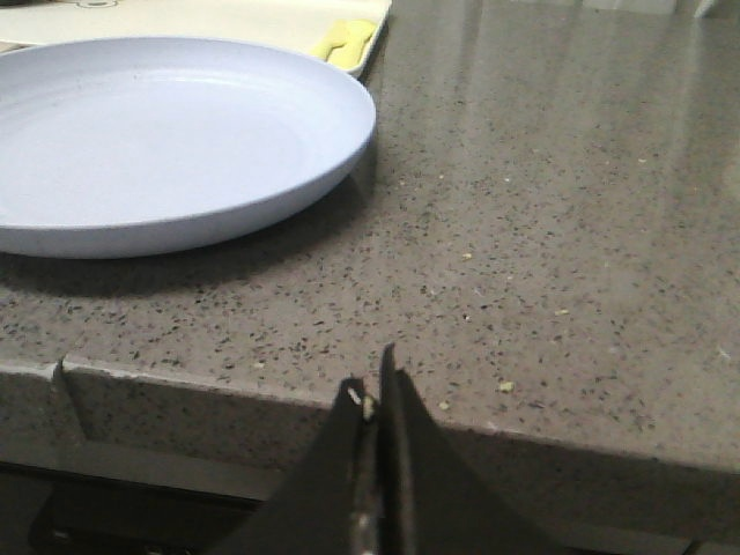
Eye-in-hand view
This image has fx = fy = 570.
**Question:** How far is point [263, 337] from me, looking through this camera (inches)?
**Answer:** approx. 7.6 inches

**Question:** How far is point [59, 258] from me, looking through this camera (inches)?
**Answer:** approx. 8.8 inches

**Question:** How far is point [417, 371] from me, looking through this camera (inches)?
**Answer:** approx. 7.2 inches

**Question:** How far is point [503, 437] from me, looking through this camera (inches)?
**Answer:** approx. 6.6 inches

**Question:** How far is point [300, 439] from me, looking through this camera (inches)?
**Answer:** approx. 7.0 inches

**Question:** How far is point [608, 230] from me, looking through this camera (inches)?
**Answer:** approx. 10.2 inches

